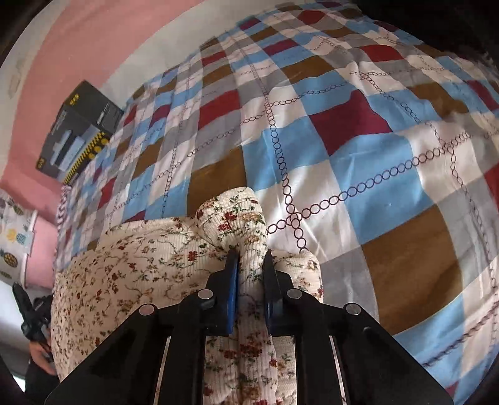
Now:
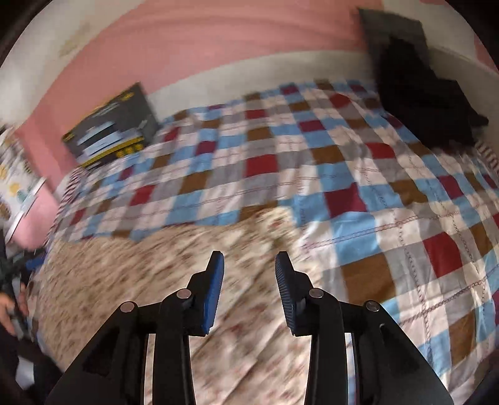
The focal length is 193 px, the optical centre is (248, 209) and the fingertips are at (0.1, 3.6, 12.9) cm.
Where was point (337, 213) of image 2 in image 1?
[340, 143]
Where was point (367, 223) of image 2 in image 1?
[397, 153]
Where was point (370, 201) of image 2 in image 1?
[391, 114]
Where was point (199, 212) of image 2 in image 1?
[150, 194]
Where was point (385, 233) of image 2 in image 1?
[431, 167]
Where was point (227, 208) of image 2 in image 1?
[177, 178]
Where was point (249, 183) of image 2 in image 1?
[204, 134]
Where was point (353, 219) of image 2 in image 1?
[370, 149]
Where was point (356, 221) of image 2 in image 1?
[377, 152]
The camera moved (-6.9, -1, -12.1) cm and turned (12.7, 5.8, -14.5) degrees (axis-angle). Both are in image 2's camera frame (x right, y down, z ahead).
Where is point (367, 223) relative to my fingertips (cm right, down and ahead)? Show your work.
In image 1: (397, 153)
Lens distortion: too large to triangulate
Depth by eye ≈ 24.9 cm
Right of the camera ≈ 17.8 cm
Down from the camera ≈ 2.2 cm
Offset = (right, down, depth) − fingertips = (17.8, 2.2, 24.9) − (0.1, 3.6, 12.9) = (17.7, -1.4, 12.0) cm
Between the fingers? no
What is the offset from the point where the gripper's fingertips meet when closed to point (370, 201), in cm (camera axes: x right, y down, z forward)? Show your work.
In image 1: (391, 114)
Lens distortion: too large to triangulate
Depth by eye ≈ 27.4 cm
Right of the camera ≈ 20.4 cm
Down from the camera ≈ -1.3 cm
Offset = (right, down, depth) − fingertips = (20.4, -1.3, 27.4) − (0.1, 3.6, 12.9) = (20.3, -4.9, 14.5) cm
Between the fingers? no
